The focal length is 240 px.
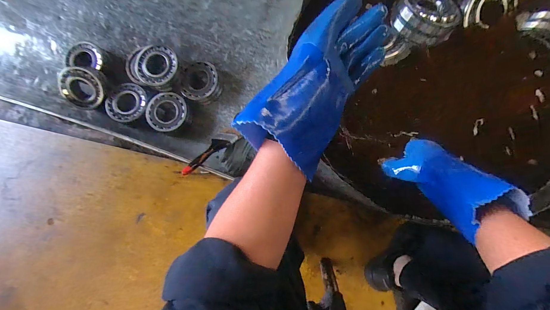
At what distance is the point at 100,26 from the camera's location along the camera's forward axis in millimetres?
726

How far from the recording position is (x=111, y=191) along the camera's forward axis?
2.558ft

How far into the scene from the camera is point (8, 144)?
0.806 m

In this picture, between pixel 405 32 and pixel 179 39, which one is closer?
pixel 405 32

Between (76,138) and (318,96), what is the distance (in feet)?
2.893

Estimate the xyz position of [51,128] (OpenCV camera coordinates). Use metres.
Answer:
(-0.749, -0.089, 0.799)

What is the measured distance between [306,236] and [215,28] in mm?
688

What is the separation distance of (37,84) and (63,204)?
0.392m

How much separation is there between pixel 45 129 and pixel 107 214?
1.143ft

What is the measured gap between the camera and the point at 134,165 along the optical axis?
0.776 meters

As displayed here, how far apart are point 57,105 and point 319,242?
0.889m

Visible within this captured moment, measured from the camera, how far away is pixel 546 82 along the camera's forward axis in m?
0.437

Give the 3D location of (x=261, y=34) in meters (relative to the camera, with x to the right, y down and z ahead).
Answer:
(-0.039, -0.349, 0.692)

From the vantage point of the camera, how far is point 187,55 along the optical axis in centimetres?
70.5

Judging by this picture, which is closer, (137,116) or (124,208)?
(137,116)

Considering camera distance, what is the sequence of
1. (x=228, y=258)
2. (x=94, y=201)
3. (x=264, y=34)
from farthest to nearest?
(x=94, y=201) → (x=264, y=34) → (x=228, y=258)

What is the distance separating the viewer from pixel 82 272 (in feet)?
2.694

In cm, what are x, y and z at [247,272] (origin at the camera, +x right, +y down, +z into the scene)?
(-2.7, 11.5, 23.5)

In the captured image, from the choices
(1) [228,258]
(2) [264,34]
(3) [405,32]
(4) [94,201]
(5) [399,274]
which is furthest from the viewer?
(4) [94,201]

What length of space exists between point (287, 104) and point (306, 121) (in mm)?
28

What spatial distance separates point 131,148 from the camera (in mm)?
797

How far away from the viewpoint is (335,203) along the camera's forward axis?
0.774 metres

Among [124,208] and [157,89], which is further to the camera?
[124,208]
